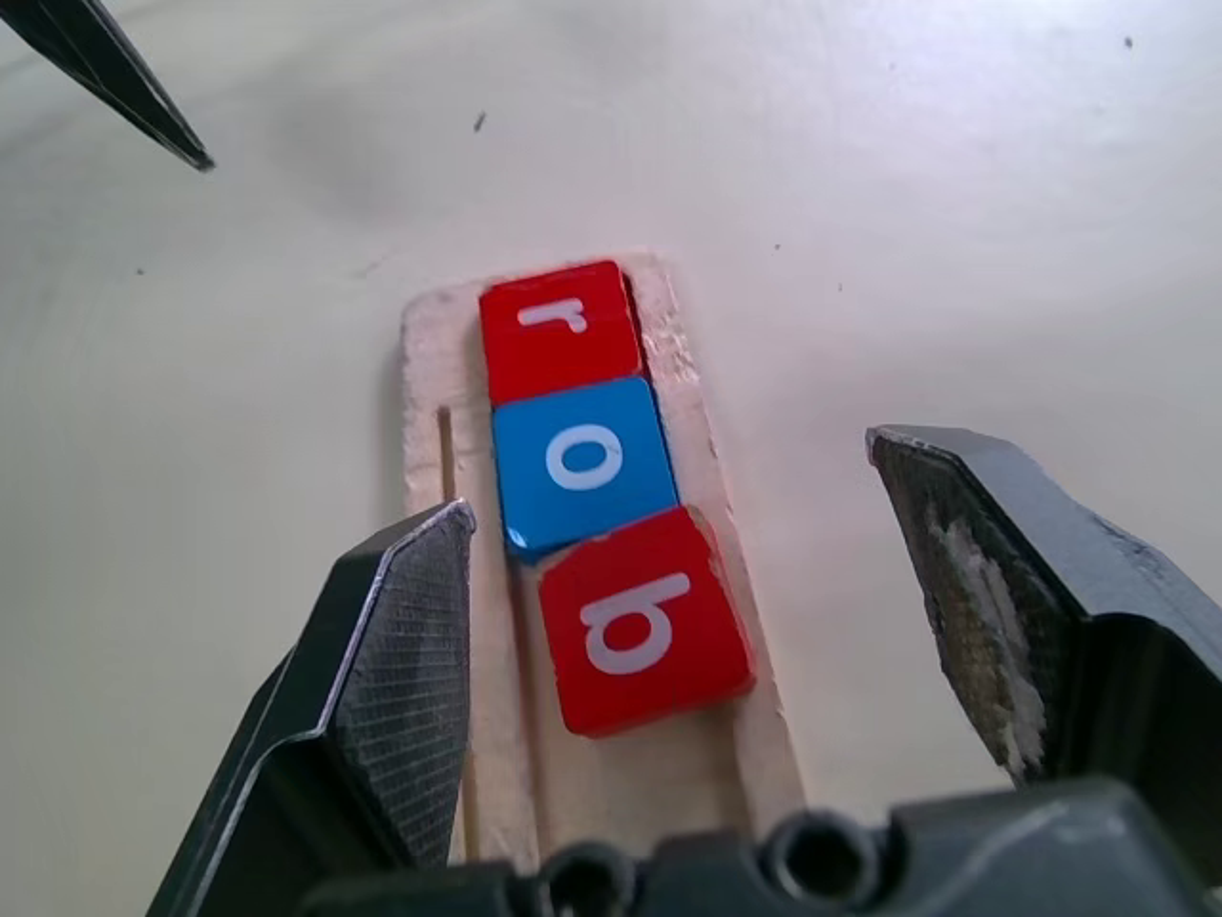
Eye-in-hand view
The red block seen at (646, 640) is roughly 3.0 centimeters across.
